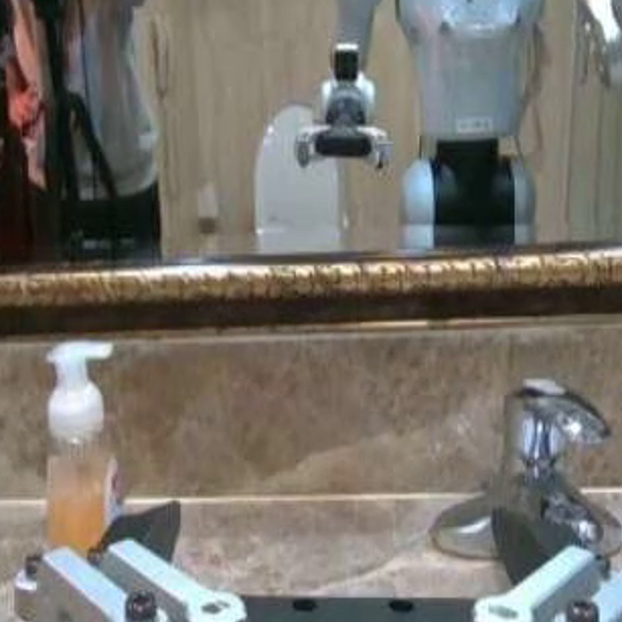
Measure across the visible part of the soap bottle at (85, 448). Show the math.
True span: about 3.7 cm
Opposite edges: (51, 448), (108, 448)
Span in pixels = 108 - 51 = 57 px
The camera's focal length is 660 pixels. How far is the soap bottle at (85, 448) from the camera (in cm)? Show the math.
Distance = focal length * true span / span in pixels = 660 * 3.7 / 57 = 42.8 cm
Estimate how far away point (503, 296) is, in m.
0.497
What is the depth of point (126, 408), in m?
0.532
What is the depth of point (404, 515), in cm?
50.8
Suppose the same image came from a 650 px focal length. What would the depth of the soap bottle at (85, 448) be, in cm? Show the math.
Distance = focal length * true span / span in pixels = 650 * 3.7 / 57 = 42.2 cm
